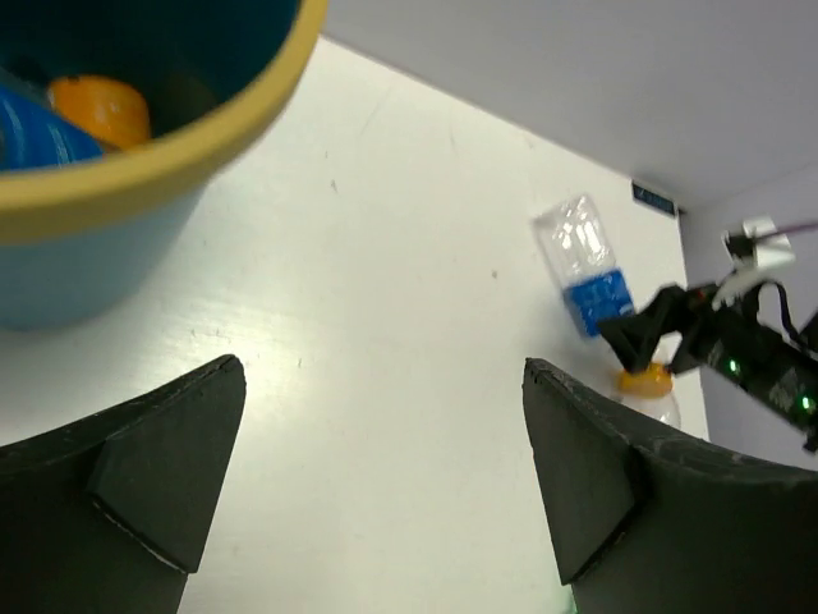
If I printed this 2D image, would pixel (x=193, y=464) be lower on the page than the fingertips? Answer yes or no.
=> Yes.
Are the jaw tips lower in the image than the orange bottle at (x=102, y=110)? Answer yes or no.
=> Yes.
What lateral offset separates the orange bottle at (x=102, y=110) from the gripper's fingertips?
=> About 18.9 cm to the left.
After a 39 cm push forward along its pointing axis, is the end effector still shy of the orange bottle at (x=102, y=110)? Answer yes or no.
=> No
